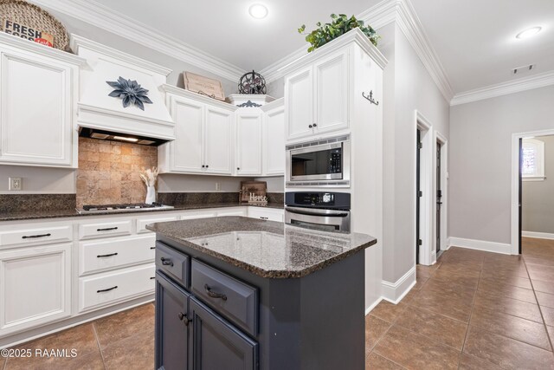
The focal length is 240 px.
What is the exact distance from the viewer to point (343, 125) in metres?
2.16

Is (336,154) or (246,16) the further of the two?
(246,16)

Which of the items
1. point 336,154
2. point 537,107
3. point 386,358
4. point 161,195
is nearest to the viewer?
point 386,358

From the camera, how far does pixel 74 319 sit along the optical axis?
6.76ft

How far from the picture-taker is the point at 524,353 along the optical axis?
67.7 inches

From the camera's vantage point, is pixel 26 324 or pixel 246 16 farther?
pixel 246 16

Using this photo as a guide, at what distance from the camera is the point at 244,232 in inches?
49.8

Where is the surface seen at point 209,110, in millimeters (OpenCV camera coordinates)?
(-936, -1025, 3330)

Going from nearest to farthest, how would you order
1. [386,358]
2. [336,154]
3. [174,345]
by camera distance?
[174,345] < [386,358] < [336,154]

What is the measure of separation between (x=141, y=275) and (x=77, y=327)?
581mm

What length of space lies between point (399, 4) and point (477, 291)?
10.4ft

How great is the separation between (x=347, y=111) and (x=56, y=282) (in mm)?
2808

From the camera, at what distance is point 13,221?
1.78 metres

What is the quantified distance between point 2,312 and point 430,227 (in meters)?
4.62

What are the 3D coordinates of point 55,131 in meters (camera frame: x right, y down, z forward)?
(-2.01, -0.49, 2.20)

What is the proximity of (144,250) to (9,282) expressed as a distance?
2.98 feet

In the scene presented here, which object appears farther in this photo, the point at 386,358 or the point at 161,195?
the point at 161,195

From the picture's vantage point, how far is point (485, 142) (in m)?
4.46

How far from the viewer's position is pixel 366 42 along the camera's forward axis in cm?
218

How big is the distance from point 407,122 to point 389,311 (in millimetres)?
2028

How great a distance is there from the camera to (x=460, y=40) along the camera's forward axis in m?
3.01

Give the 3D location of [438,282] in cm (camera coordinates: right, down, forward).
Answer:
(199, 120, 298)

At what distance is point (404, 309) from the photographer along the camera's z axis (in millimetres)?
2336
